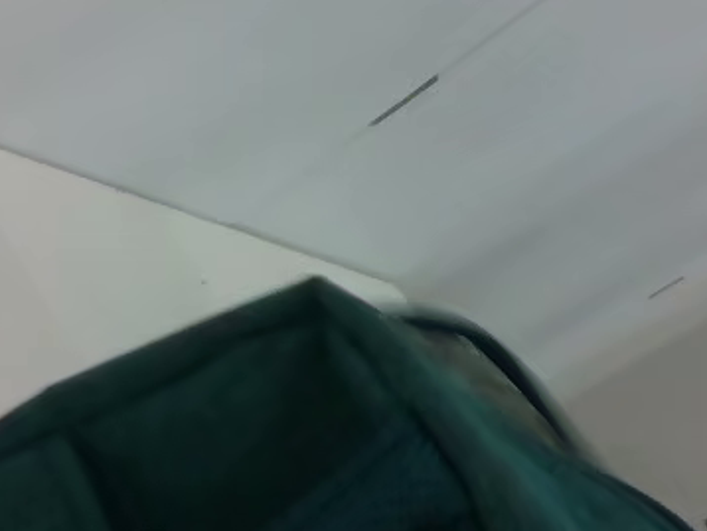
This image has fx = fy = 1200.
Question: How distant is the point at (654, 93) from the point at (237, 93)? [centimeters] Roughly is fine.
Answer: Close to 34cm.

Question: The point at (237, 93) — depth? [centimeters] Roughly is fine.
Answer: Roughly 57cm from the viewpoint.

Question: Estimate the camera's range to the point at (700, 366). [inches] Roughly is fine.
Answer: Approximately 61in.

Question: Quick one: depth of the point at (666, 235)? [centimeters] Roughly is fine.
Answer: Around 111cm.

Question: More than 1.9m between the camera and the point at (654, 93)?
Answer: No

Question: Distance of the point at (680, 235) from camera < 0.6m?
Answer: No

